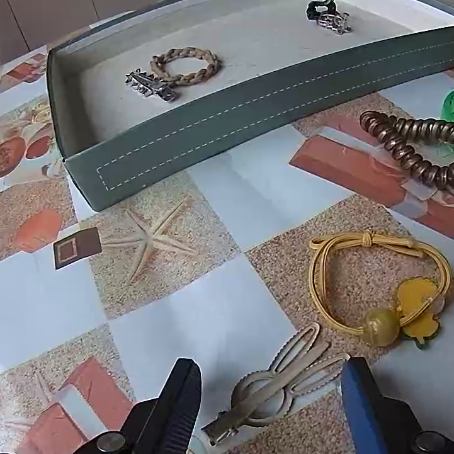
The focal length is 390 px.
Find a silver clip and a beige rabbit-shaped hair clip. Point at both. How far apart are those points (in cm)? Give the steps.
Silver clip: pixel (150, 85), depth ≈ 23.3 cm
Beige rabbit-shaped hair clip: pixel (276, 392), depth ≈ 12.5 cm
Offset in the image plane ≈ 18.4 cm
Depth offset = 23.3 - 12.5 = 10.8 cm
Distance = √(offset in the image plane² + depth offset²) = √(18.4² + 10.8²) = 21.3 cm
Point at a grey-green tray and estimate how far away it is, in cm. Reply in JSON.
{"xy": [267, 115], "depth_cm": 19.2}
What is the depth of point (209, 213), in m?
0.173
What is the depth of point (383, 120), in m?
0.169
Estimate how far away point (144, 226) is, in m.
0.175
